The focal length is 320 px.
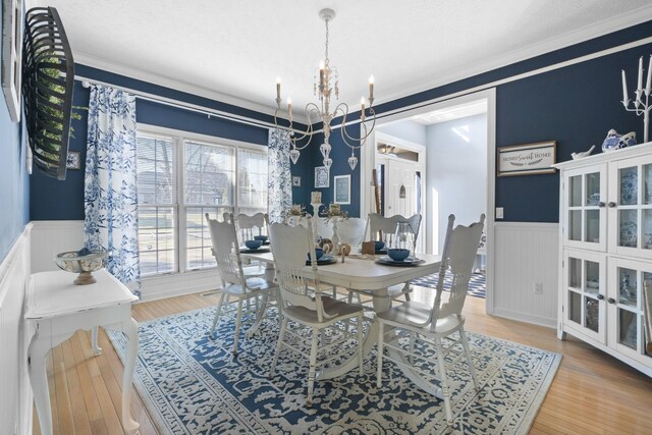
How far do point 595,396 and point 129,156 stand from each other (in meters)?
4.57

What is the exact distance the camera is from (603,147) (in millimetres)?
2463

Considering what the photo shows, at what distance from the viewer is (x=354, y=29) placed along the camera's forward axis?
2.83 meters

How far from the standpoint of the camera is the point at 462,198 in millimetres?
5934

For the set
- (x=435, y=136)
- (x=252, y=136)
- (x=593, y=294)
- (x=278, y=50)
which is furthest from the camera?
(x=435, y=136)

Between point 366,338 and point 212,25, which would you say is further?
point 212,25

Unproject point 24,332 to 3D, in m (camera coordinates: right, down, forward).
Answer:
(-1.30, 0.50, 1.38)

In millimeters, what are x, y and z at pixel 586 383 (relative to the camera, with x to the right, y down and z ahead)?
(1689, 1078, 2066)

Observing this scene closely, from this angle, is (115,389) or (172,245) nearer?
(115,389)

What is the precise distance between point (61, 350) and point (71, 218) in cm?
149

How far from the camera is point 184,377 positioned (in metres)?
2.12

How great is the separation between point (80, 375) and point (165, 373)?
56cm

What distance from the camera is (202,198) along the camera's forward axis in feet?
14.4

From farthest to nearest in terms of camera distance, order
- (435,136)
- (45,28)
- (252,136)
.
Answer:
(435,136) > (252,136) > (45,28)

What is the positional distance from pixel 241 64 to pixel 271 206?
82.2 inches

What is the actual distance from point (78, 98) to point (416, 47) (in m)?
3.56

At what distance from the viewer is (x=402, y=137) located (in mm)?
5852

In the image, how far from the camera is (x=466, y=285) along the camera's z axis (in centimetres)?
189

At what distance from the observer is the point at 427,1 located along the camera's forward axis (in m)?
2.46

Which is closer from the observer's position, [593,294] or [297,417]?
[297,417]

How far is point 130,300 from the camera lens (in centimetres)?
151

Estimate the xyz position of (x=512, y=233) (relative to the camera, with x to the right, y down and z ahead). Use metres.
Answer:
(1.94, 0.17, 3.31)

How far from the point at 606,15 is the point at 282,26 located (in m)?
2.72
